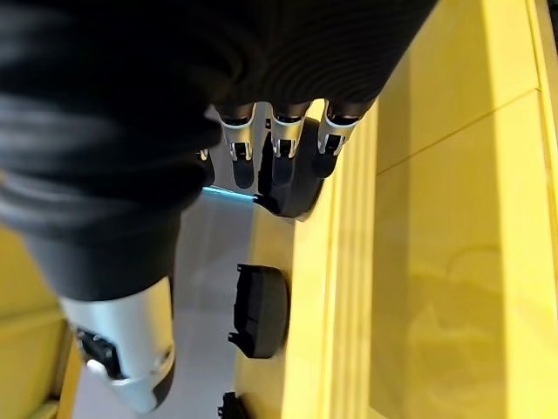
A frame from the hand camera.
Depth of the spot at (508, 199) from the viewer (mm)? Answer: 478 mm
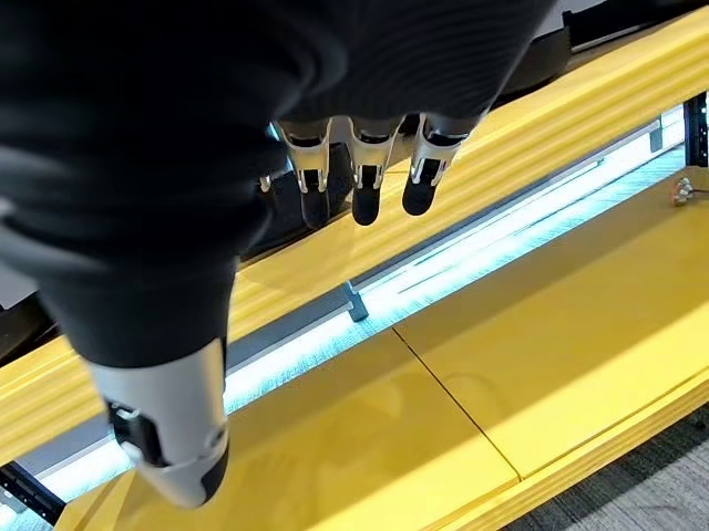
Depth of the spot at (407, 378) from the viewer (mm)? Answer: 558 mm
